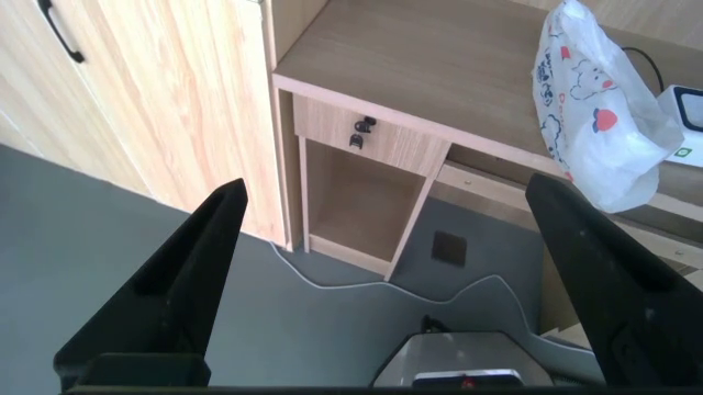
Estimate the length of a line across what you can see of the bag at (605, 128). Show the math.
Real size ≈ 28.5 cm
Endpoints: (540, 40), (653, 193)
Size in pixels = √((653 - 540)² + (193 - 40)²) = 190 px
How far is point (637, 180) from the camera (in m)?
0.483
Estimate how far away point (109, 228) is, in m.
1.175
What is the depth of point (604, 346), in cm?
9.0
